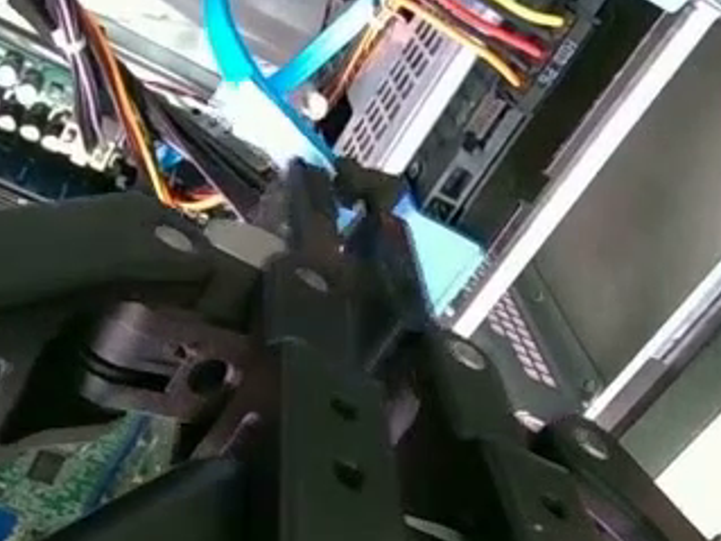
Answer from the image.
**Depth estimate for pixel (480, 370), please. (Unit: cm)**
around 12.6cm

**Need the closer of pixel (209, 390) and pixel (342, 89) to the camera.**
pixel (209, 390)

**For this image, is the camera closer to pixel (177, 254) or not, when compared with pixel (326, 419)? Write 1 for yes and 0 for no.**
0

**How far does pixel (136, 394) sit from pixel (342, 89) in cm?**
around 19.3cm

**Does pixel (136, 394) sit beyond the 5cm mark from the camera? Write 1 for yes and 0 for no.**
1

